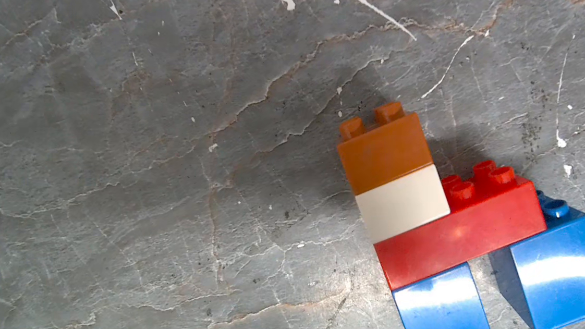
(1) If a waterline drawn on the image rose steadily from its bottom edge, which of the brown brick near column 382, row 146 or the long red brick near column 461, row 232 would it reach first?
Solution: The long red brick.
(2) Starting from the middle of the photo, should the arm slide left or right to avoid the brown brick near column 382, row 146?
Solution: Left.
